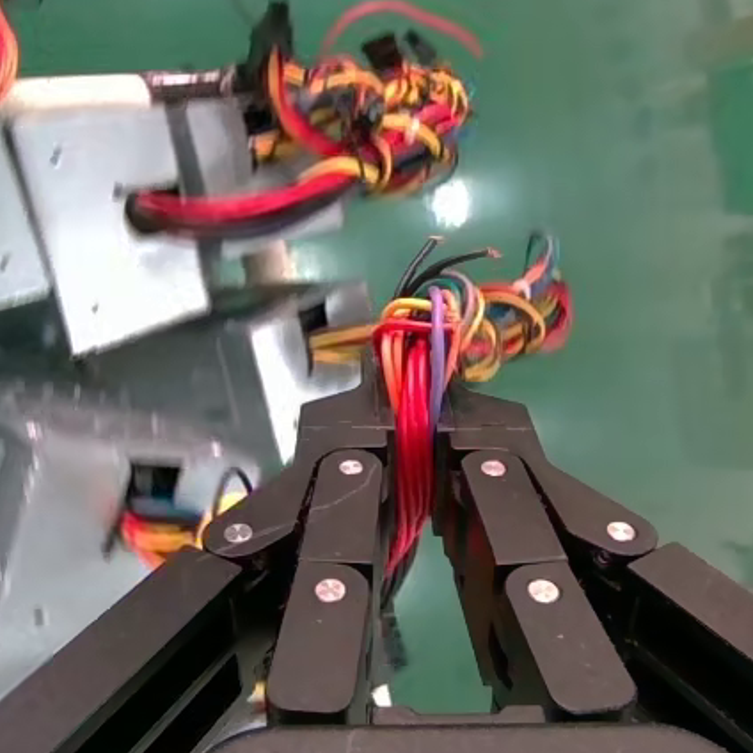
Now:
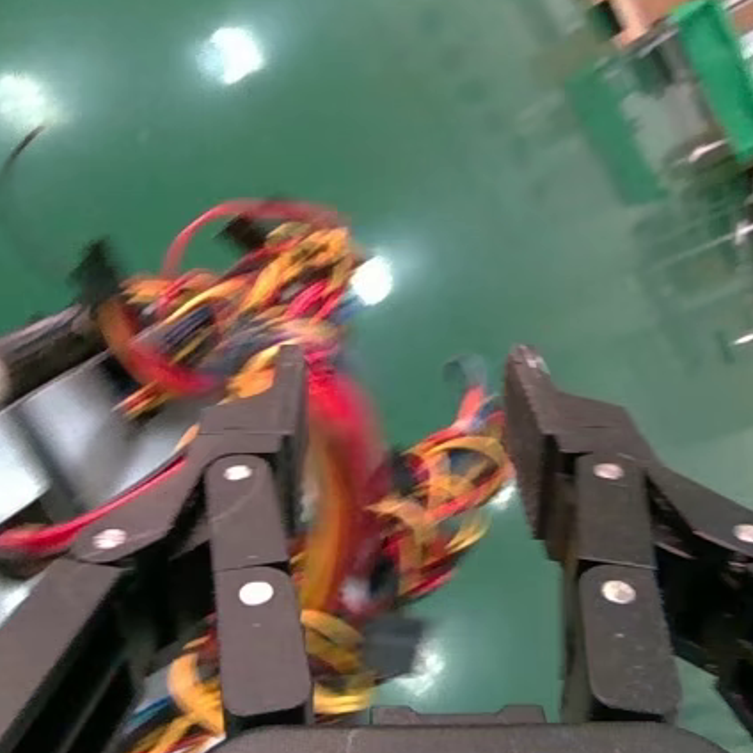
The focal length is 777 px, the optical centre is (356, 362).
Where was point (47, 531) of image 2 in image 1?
[173, 210]
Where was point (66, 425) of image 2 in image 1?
[207, 142]
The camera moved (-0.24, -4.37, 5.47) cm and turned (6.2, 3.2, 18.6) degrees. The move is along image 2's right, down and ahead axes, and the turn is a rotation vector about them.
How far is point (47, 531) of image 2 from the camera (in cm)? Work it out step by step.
In image 1: (173, 210)
Lens distortion: small
Corrected for the turn = (173, 210) rotated by (-6.2, -3.2, -18.6) degrees = (104, 366)
Parallax in y = 366 - 531 = -165 px
Pixels from centre = 366 - 362 = 4 px
Depth = (focal length * move down - pixels from centre * move ahead) / parallax = (777 * (-4.37) - 4 * 5.47) / (-165) = (-3395.49 - 21.88) / (-165) = -3417.37 / (-165) = 20.7 cm
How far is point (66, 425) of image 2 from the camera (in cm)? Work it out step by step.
In image 1: (207, 142)
Lens distortion: small
Corrected for the turn = (207, 142) rotated by (-6.2, -3.2, -18.6) degrees = (117, 292)
Parallax in y = 292 - 425 = -133 px
Pixels from centre = 292 - 362 = -70 px
Depth = (focal length * move down - pixels from centre * move ahead) / parallax = (777 * (-4.37) - (-70) * 5.47) / (-133) = (-3395.49 - (-382.9)) / (-133) = -3012.59 / (-133) = 22.7 cm
